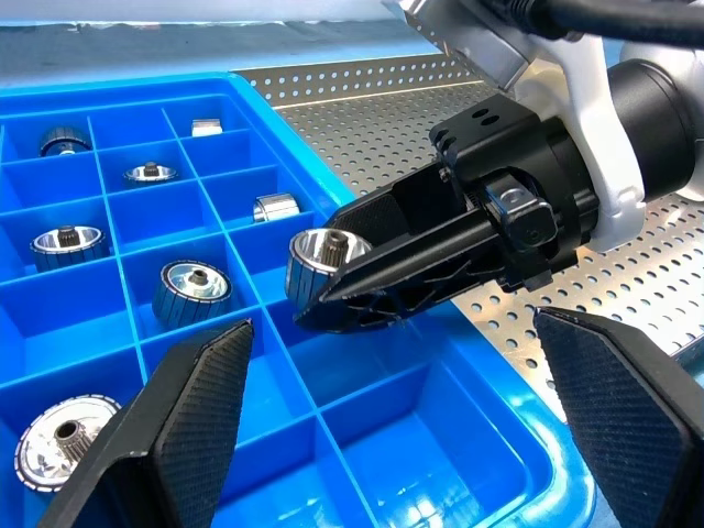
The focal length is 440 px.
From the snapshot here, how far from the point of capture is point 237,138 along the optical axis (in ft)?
0.943

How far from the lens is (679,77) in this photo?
0.428 ft

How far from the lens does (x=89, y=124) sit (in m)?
0.268

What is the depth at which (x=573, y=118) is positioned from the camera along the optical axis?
0.127 metres

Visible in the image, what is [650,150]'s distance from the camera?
0.135 m

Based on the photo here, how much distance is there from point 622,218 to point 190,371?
0.428ft

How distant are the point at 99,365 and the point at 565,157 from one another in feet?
0.589

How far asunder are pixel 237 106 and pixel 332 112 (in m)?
0.278

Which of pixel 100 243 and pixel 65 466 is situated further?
pixel 100 243

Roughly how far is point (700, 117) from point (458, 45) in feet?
0.252

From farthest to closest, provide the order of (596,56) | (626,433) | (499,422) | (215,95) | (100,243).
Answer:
(215,95)
(100,243)
(499,422)
(596,56)
(626,433)

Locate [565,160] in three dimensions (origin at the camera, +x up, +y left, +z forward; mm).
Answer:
(34, -65, 130)

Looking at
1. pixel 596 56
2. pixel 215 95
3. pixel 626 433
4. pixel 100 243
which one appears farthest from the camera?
pixel 215 95

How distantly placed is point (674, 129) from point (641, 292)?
0.275 m

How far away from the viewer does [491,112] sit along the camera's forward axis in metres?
0.141

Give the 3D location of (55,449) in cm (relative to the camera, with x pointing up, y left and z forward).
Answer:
(-6.2, 10.3, 15.1)

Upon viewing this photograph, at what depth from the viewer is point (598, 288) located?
0.357 metres

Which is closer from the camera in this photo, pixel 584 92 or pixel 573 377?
pixel 573 377

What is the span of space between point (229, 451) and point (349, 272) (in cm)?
6.7

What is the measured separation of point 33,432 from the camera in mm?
153

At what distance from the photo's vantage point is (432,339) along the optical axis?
0.171 m

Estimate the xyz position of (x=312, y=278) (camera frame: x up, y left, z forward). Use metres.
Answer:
(-0.003, 0.014, 0.159)
